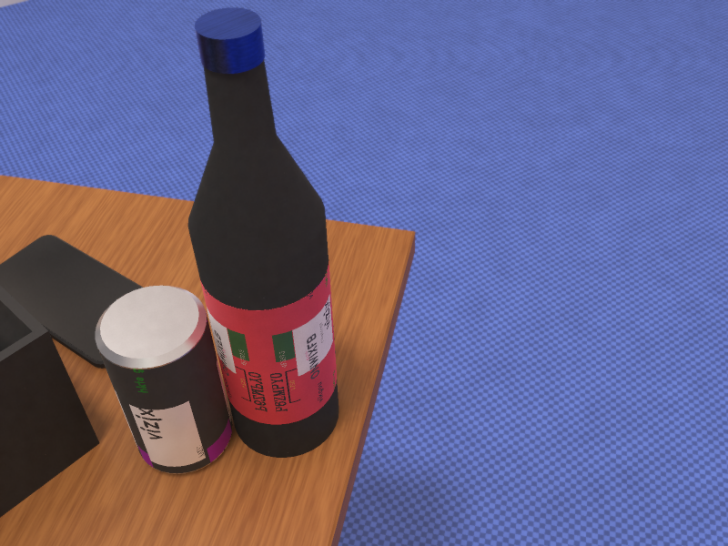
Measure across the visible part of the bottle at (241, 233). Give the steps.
True size ≈ 7.3 cm
Edges: (190, 237), (326, 227)
Apparent size = √((326 - 190)² + (237 - 227)²) = 136 px
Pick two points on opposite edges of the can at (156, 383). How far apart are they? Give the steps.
True size ≈ 6.3 cm
Edges: (119, 399), (217, 359)
Apparent size = √((217 - 119)² + (399 - 359)²) = 106 px
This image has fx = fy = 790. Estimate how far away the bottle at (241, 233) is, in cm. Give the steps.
Depth = focal length · true size / apparent size = 790 · 7.3 / 136 = 42.4 cm
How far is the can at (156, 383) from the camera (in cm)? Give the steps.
Depth = focal length · true size / apparent size = 790 · 6.3 / 106 = 47.0 cm
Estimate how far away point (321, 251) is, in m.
0.439
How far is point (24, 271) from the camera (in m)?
0.665
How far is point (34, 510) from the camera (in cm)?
51.8
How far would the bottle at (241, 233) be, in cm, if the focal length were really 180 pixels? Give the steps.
Depth = focal length · true size / apparent size = 180 · 7.3 / 136 = 9.7 cm
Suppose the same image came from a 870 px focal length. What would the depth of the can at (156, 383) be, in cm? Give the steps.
Depth = focal length · true size / apparent size = 870 · 6.3 / 106 = 51.7 cm
